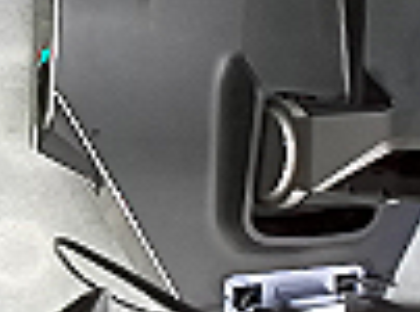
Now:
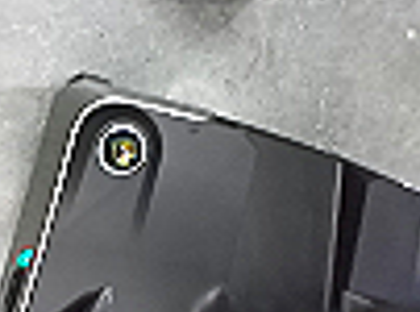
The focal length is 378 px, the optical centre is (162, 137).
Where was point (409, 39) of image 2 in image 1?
out of view
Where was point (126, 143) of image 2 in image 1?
out of view
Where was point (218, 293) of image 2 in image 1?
[236, 60]
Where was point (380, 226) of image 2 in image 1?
out of view
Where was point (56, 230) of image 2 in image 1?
[65, 5]
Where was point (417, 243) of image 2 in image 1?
out of view
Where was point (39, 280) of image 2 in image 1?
[61, 55]
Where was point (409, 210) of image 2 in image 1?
out of view
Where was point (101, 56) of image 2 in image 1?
out of view
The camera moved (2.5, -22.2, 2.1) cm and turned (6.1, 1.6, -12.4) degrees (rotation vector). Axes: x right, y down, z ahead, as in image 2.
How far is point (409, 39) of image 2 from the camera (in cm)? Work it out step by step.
Same point in image 1: out of view, so can't triangulate
Estimated depth: about 92.3 cm
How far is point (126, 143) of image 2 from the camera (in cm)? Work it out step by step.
Same point in image 1: out of view, so can't triangulate
Estimated depth: about 41.9 cm
